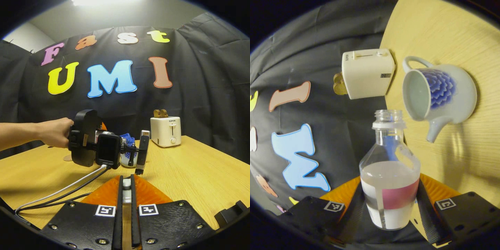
Question: Camera-to-point (374, 155) range, in inches? Return JSON.
Answer: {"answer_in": 4}

Question: Camera-to-point (406, 44) range, in inches? Return JSON.
Answer: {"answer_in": 8}

Question: Camera-to-point (316, 93) range, in inches? Return JSON.
Answer: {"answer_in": 20}

